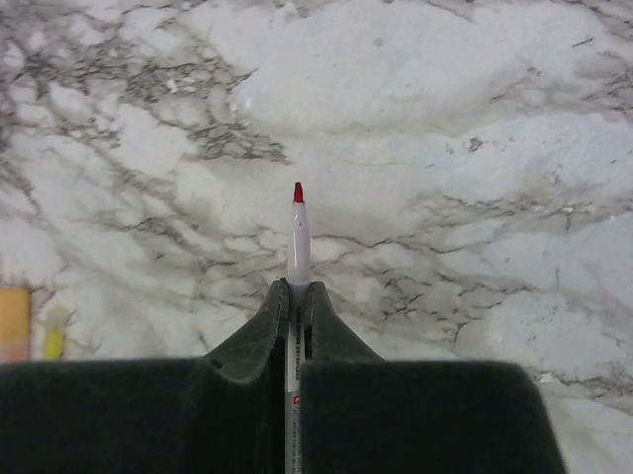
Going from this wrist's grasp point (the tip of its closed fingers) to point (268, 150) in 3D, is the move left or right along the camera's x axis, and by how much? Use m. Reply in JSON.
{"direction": "left", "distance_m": 0.025}

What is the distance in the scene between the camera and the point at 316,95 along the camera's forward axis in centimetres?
22.0

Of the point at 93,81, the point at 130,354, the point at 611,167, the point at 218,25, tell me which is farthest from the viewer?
the point at 130,354

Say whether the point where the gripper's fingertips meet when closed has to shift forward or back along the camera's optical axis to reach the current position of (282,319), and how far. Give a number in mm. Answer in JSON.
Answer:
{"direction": "back", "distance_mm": 46}

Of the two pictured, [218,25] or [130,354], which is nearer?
[218,25]

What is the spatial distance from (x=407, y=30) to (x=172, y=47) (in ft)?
0.469

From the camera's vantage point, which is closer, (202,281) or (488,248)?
(488,248)

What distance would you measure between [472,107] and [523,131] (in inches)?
1.12

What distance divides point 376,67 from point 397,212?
0.080m

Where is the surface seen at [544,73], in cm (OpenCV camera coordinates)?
(11.1, -8.2, 18.8)

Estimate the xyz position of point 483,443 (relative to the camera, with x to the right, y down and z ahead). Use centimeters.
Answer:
(1.3, 1.6, 3.0)

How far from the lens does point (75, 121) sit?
267mm

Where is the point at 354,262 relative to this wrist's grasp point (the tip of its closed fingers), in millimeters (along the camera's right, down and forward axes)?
(26, -6, 80)

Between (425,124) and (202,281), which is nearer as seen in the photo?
(425,124)

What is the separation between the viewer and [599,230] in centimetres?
19.2

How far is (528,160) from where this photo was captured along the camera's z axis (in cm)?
19.6

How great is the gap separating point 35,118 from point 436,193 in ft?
0.929

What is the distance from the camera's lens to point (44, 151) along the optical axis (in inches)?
10.95

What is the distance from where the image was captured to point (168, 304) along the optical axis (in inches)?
10.62

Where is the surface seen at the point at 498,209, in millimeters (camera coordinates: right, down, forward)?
(95, -16, 204)

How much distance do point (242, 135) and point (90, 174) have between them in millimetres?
121

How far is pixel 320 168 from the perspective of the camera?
0.226 metres

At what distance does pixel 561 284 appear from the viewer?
0.201 metres

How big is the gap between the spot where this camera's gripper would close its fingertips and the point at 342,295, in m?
0.089

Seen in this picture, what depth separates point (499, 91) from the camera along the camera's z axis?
195mm

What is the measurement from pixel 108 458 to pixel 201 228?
23.3 centimetres

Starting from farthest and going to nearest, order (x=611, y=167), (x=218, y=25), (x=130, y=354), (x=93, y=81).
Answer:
(x=130, y=354)
(x=93, y=81)
(x=218, y=25)
(x=611, y=167)
